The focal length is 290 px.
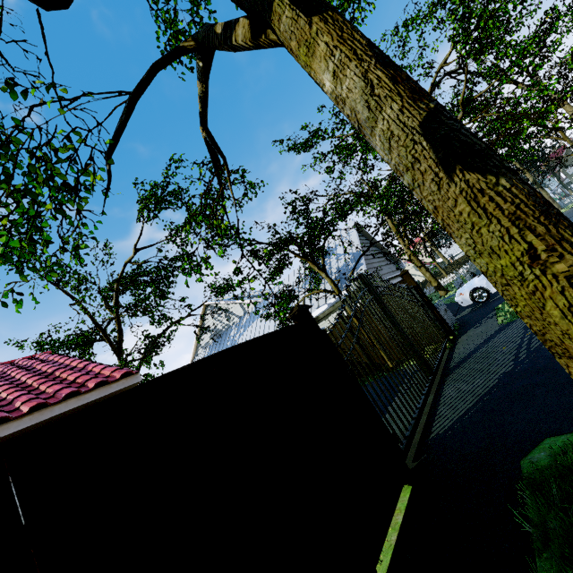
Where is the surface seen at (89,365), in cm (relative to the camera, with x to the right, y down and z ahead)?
(-537, 215, 779)

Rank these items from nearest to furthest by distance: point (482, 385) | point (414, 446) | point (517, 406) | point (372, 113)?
point (372, 113) → point (517, 406) → point (414, 446) → point (482, 385)

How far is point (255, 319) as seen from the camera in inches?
736

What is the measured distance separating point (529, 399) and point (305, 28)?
4939 mm

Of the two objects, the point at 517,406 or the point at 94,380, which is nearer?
the point at 517,406

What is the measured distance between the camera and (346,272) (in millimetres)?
12953

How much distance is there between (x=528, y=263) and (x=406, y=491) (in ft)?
10.7

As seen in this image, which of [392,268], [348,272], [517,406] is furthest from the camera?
[392,268]

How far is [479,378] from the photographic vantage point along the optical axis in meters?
5.32

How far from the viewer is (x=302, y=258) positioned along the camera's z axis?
11.4 m

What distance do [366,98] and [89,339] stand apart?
74.9ft

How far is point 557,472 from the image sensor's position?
2484 millimetres

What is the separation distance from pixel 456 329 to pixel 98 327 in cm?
1900

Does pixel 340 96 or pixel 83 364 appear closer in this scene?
pixel 340 96

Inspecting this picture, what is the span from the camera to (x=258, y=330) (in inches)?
680

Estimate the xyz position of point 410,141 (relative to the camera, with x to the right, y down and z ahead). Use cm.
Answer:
(84, -98, 194)

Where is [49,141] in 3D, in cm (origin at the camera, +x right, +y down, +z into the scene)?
(-334, -205, 404)

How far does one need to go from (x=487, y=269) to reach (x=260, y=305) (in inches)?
701

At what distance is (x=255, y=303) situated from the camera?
782 centimetres

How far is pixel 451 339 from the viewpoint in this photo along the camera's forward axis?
354 inches

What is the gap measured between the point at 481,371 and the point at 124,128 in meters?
7.38

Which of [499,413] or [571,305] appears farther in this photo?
[499,413]

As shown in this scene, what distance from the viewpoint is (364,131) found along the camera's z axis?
2186mm
